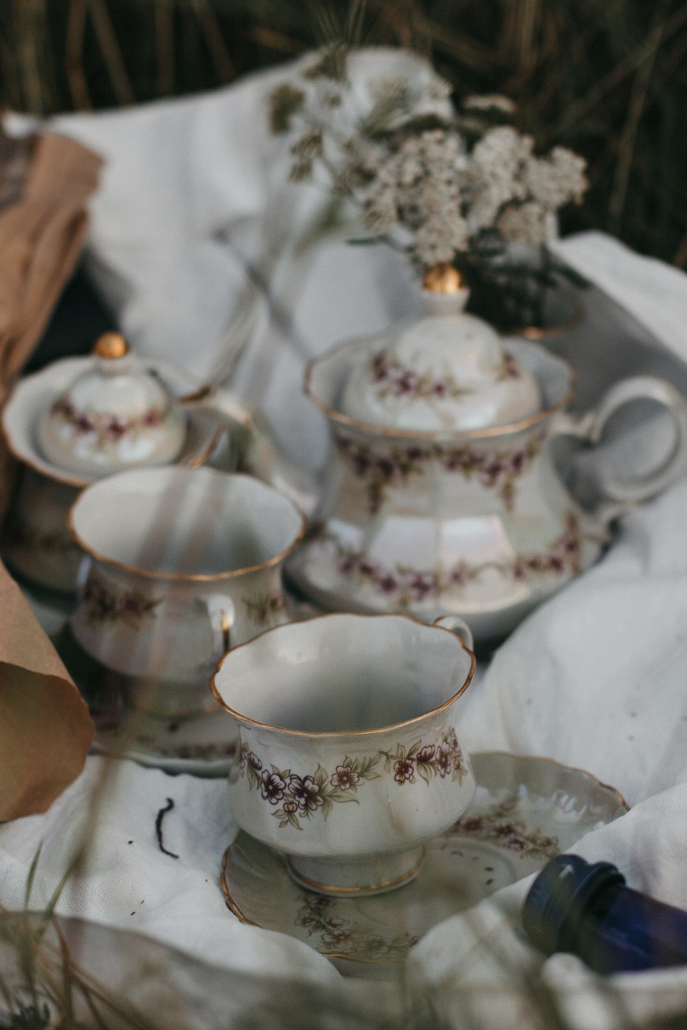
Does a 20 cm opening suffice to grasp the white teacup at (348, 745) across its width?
yes
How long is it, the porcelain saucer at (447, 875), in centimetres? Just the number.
13.4
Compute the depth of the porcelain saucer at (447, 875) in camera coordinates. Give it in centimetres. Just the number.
56.5
